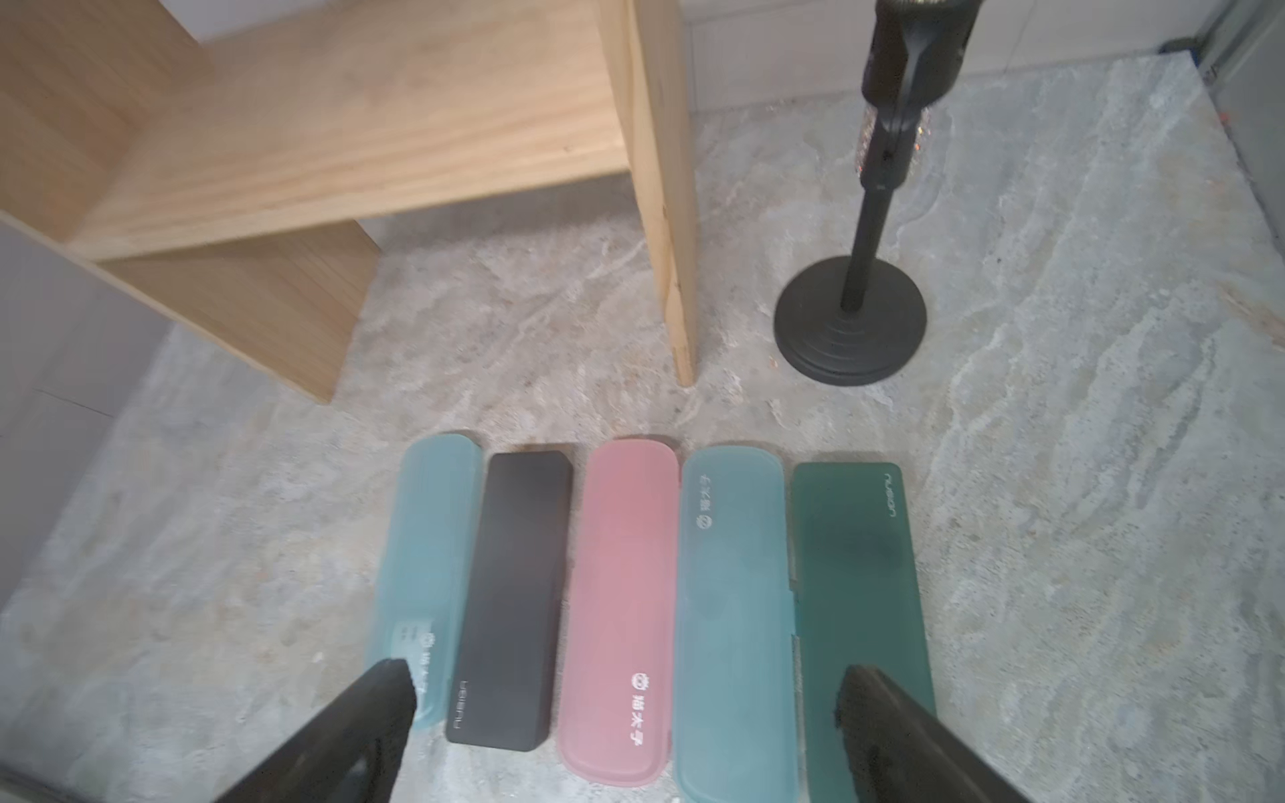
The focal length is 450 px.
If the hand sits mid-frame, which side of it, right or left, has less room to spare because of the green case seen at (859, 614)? right
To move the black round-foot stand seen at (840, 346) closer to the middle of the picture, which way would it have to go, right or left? left
